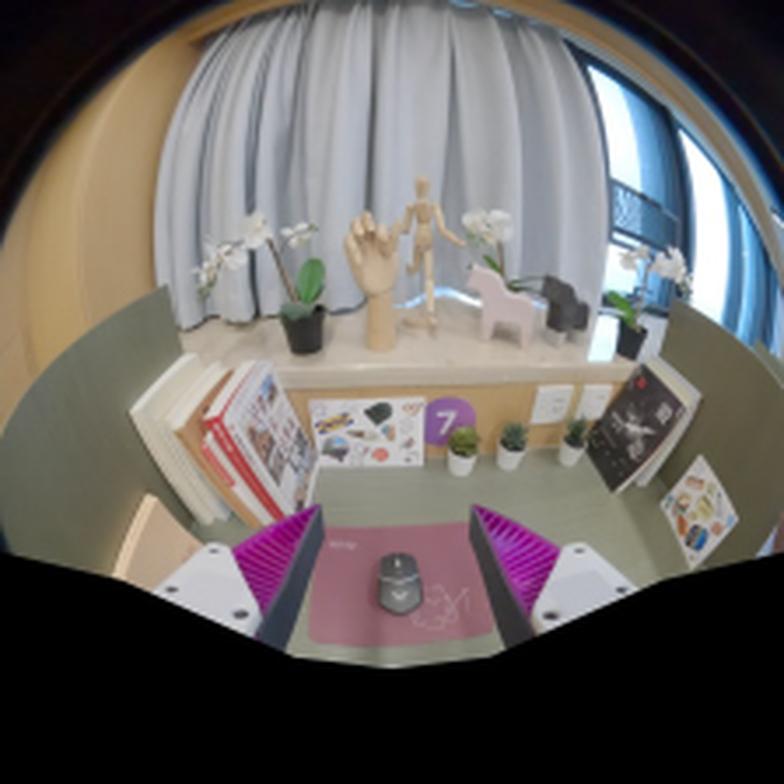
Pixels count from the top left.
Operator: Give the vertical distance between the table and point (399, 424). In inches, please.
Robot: 3.8
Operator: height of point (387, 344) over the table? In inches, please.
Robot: 9.0
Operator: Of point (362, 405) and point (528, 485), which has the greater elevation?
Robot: point (362, 405)
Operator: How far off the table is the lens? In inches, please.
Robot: 18.0
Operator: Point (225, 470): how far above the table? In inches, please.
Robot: 5.7
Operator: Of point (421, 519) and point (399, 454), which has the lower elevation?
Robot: point (421, 519)
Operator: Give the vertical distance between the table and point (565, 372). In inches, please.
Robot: 7.8
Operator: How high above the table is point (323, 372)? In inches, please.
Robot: 8.2
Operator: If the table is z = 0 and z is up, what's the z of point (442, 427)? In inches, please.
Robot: 3.1
